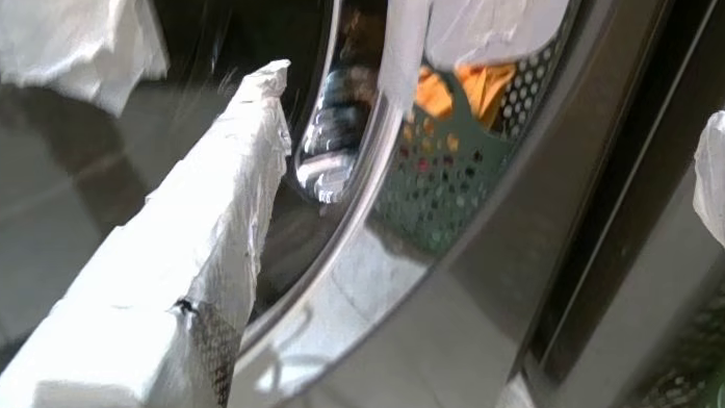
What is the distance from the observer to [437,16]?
15.9 centimetres

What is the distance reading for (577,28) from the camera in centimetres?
18.9

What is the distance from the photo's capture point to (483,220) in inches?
10.09

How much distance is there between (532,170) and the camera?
0.243 m

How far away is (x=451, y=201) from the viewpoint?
235mm

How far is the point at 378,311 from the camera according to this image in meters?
0.271
